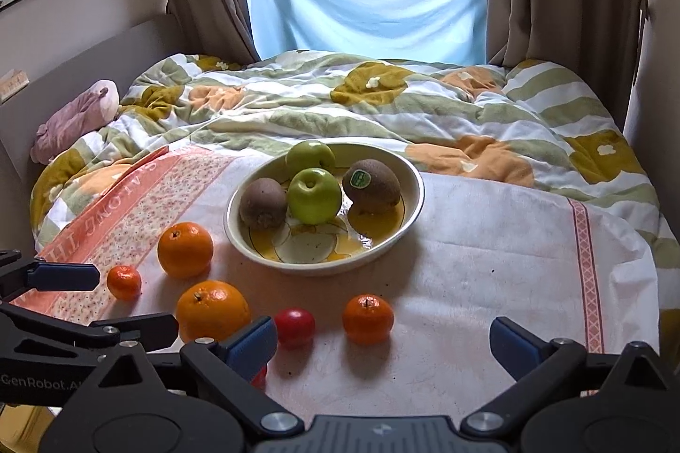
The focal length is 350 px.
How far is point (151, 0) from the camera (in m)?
1.186
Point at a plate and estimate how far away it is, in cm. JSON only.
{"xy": [337, 246], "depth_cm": 32.3}
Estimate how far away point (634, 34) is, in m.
0.859
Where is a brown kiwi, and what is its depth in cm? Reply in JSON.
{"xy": [369, 182], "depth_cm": 33.0}
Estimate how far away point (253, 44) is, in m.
1.481
